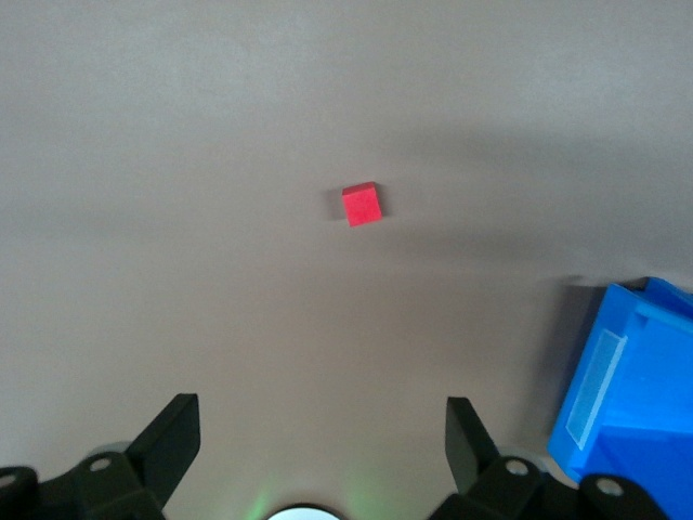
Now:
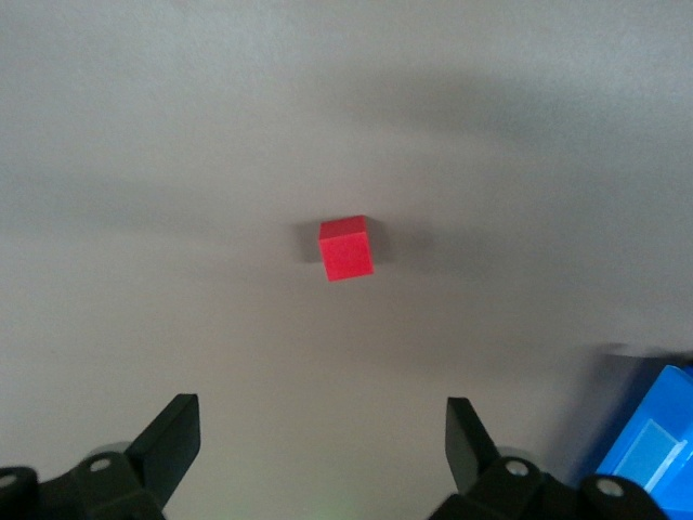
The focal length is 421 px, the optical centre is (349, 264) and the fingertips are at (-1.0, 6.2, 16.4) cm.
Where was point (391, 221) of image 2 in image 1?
[395, 186]
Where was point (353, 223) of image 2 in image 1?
[366, 185]
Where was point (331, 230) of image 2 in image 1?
[350, 189]
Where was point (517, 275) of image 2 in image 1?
[492, 225]
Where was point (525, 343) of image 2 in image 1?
[505, 280]
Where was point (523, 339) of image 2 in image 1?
[503, 276]
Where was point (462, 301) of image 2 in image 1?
[453, 245]
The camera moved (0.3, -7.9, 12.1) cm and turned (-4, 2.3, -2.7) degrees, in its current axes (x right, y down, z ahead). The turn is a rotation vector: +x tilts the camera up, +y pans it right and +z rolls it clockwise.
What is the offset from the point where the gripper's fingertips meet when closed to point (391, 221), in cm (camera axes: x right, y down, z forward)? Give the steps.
Match in image 1: (395, 186)
Lens distortion: small
Corrected for the turn = (395, 186) rotated by (4, -2.3, 2.7) degrees = (383, 157)
Disparity in y = 157 - 221 = -64 px
Pixels from centre = 157 - 264 = -107 px
Depth = (focal length · move down - pixels from centre · move ahead) / disparity = (421 · (-7.9) - (-107) · 12.1) / (-64) = (-3325.9 - (-1294.7)) / (-64) = -2031.2 / (-64) = 31.7 cm
Right of the camera = (x - centre x) · depth / focal length = (391 - 349) · 31.7 / 421 = 3.2 cm
Down from the camera = (y - centre y) · depth / focal length = (221 - 264) · 31.7 / 421 = -3.2 cm
From the fingertips = (right, down, depth) - fingertips = (3.2, -3.2, 31.7) - (-1.0, 6.2, 16.4) = (4.2, -9.4, 15.3) cm
Is that point where the fingertips would close? no
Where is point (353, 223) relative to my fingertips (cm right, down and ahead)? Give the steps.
Match in image 1: (366, 185)
Lens distortion: small
Corrected for the turn = (366, 185) rotated by (4, -2.3, 2.7) degrees = (354, 155)
Disparity in y = 155 - 223 = -68 px
Pixels from centre = 155 - 264 = -109 px
Depth = (focal length · move down - pixels from centre · move ahead) / disparity = (421 · (-7.9) - (-109) · 12.1) / (-68) = (-3325.9 - (-1318.9)) / (-68) = -2007 / (-68) = 29.5 cm
Right of the camera = (x - centre x) · depth / focal length = (353 - 349) · 29.5 / 421 = 0.3 cm
Down from the camera = (y - centre y) · depth / focal length = (223 - 264) · 29.5 / 421 = -2.9 cm
From the fingertips = (right, down, depth) - fingertips = (0.3, -2.9, 29.5) - (-1.0, 6.2, 16.4) = (1.3, -9.1, 13.1) cm
Is that point where the fingertips would close? no
